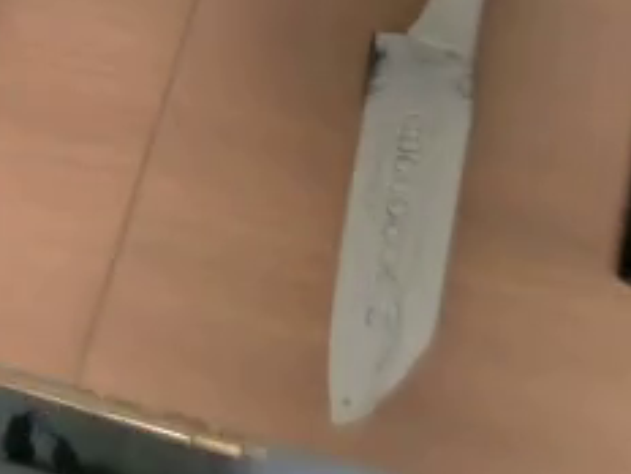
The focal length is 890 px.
What distance is the knife at pixel <417, 186> from the camera at? Roughly is fine.
Relative to the camera, the knife at pixel <417, 186> sits at a depth of 0.37 metres.
Is it more than 0.5 metres from the camera to the spot at <25, 279>?
no
Camera-to-spot at <50, 311> range? Roughly is fine.
The depth of the spot at <50, 311> is 0.37 metres.
If I'm looking through this camera, how far away is the spot at <150, 178>? Roughly is fine.
Along the camera's viewing axis, the spot at <150, 178> is 0.39 metres out.
what is distance of the spot at <545, 153> to the camera
Roughly is fine.
From the viewpoint of this photo, the spot at <545, 153> is 0.39 metres away.
Report the depth value at the spot at <300, 88>. Roughly is fine.
The spot at <300, 88> sits 0.40 metres from the camera.
How far does the spot at <572, 145> lie from the point of view of this shot? Roughly is fine.
The depth of the spot at <572, 145> is 0.39 metres.
